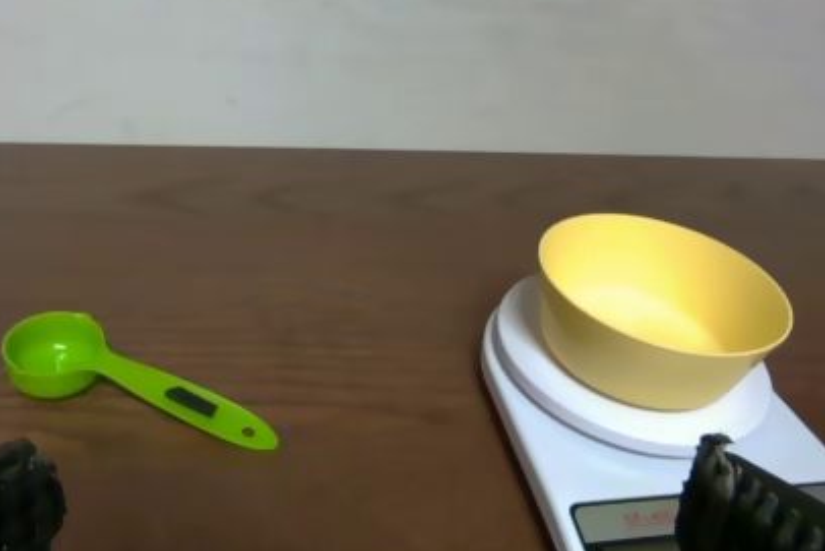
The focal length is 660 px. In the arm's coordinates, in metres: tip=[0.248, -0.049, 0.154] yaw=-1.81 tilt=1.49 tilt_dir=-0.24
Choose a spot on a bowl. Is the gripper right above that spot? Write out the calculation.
Bowl: at (663, 312)
Spot straight below the gripper: below the image
Gap right in the image ≈ 0.167 m
Gap up in the image ≈ 0.230 m
Image right, in the arm's axes = (cos(yaw), sin(yaw)) = (cos(-1.81), sin(-1.81)) = (-0.237, -0.972)
Image up, in the arm's axes = (-sin(yaw), cos(yaw)) = (0.972, -0.237)
Move = gap right * image right + gap up * image up = 0.167 * (-0.237, -0.972) + 0.230 * (0.972, -0.237) = (0.184, -0.217) m
Target = tip + move = (0.248, -0.049) + (0.184, -0.217) = (0.432, -0.266) m
Distance to move = sqrt(0.184^2 + (-0.217)^2) = 0.285 m
Lined up (within 0.02 m)? 0.285 >= 0.02, so no
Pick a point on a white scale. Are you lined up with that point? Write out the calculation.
White scale: at (604, 450)
Spot straight below the gripper: below the image
Gap right in the image ≈ 0.116 m
Gap up in the image ≈ 0.146 m
Image right, in the arm's axes = (cos(yaw), sin(yaw)) = (cos(-1.81), sin(-1.81)) = (-0.237, -0.972)
Image up, in the arm's axes = (-sin(yaw), cos(yaw)) = (0.972, -0.237)
Move = gap right * image right + gap up * image up = 0.116 * (-0.237, -0.972) + 0.146 * (0.972, -0.237) = (0.114, -0.147) m
Target = tip + move = (0.248, -0.049) + (0.114, -0.147) = (0.362, -0.196) m
Distance to move = sqrt(0.114^2 + (-0.147)^2) = 0.186 m
Lined up (within 0.02 m)? 0.186 >= 0.02, so no
